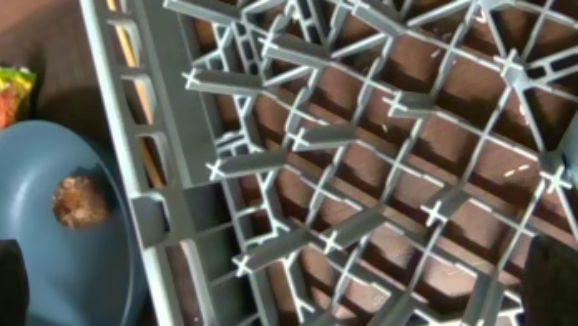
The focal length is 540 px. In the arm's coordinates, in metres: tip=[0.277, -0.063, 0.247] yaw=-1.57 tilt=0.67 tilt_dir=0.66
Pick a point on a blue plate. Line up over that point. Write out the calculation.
Blue plate: pixel (82, 261)
Where the gripper would land: (463, 179)
Gap right in the image ≈ -0.308 m
Gap up in the image ≈ -0.084 m
Image right, in the arm's axes = (cos(yaw), sin(yaw)) = (cos(-1.57), sin(-1.57)) = (0.001, -1.000)
Image up, in the arm's axes = (-sin(yaw), cos(yaw)) = (1.000, 0.001)
Move = gap right × image right + gap up × image up = -0.308 × (0.001, -1.000) + (-0.084) × (1.000, 0.001) = (-0.084, 0.308) m
Target = tip + move = (0.277, -0.063) + (-0.084, 0.308) = (0.193, 0.245) m
Length of the move = √((-0.084)² + 0.308²) = 0.319 m
Lined up to begin with (within 0.02 m)? 0.319 ≥ 0.02, so no
